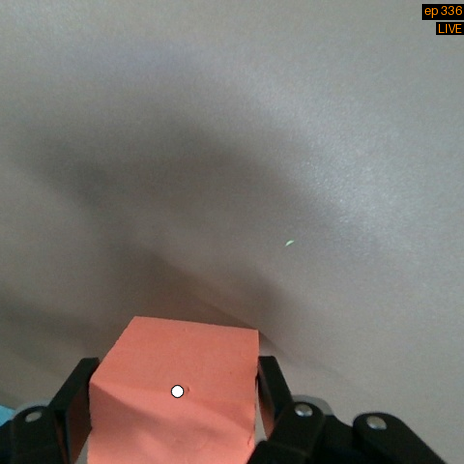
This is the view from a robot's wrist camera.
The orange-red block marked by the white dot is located 3.7 cm from the end effector's fingertips.
